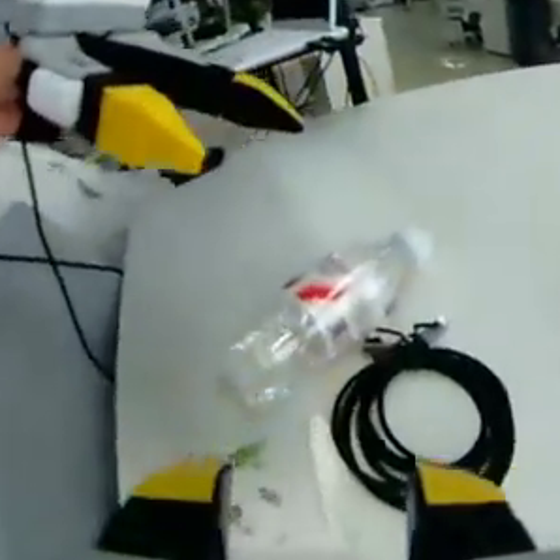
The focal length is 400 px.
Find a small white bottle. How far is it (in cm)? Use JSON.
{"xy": [335, 303], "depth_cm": 24.5}
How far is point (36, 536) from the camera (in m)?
0.188
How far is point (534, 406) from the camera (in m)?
0.210
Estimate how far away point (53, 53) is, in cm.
12.7
